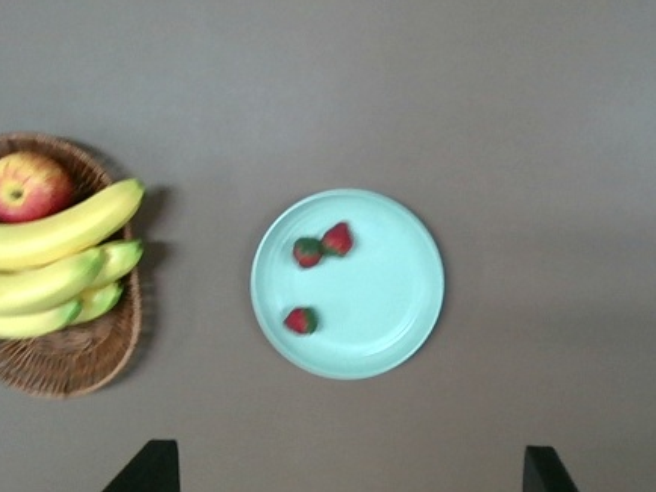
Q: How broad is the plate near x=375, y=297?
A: approx. 200mm
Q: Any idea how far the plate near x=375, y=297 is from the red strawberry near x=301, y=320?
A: approx. 82mm
